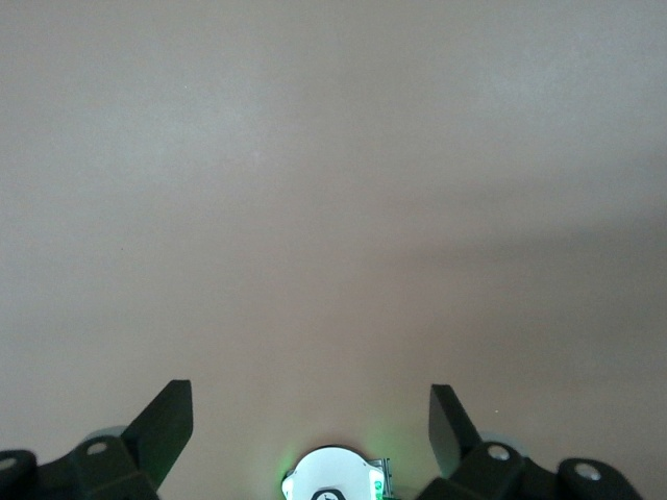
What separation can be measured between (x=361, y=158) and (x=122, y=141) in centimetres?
36.1

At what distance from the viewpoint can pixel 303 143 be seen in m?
0.606

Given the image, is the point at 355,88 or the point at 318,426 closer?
the point at 355,88

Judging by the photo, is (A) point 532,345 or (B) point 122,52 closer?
(B) point 122,52

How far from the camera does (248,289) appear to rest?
2.171 feet

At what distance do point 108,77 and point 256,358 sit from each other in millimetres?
491

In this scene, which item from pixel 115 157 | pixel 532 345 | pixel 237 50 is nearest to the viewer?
pixel 237 50

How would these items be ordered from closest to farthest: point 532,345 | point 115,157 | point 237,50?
point 237,50 → point 115,157 → point 532,345

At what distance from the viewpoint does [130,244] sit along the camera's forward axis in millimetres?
644

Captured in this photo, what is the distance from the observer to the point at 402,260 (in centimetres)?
65.0

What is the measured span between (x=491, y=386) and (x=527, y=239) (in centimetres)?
26.7

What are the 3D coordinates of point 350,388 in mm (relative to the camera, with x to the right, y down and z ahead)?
(24, 234, 706)

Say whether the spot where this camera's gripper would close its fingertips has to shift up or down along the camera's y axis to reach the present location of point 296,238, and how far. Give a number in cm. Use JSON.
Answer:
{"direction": "up", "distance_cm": 8.8}

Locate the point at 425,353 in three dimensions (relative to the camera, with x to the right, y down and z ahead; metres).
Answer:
(0.152, 0.170, 0.689)

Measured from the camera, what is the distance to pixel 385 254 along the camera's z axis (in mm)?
648

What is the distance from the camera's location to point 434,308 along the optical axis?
670mm

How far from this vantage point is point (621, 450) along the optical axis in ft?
2.420

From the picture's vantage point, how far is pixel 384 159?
0.612 metres

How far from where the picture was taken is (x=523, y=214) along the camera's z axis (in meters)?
0.632

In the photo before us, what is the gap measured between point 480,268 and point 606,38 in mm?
373

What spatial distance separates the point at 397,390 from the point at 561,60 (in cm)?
57.6

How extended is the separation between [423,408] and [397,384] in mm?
68

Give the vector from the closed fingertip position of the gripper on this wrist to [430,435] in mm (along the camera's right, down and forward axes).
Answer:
(45, 4, -18)

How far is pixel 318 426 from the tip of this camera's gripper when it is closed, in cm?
61.3

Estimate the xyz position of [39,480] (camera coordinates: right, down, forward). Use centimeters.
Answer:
(-7.3, 5.6, 9.9)

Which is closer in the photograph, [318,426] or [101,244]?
[101,244]

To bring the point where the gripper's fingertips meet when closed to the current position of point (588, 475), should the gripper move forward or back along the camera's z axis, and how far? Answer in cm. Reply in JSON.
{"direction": "back", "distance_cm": 7.1}
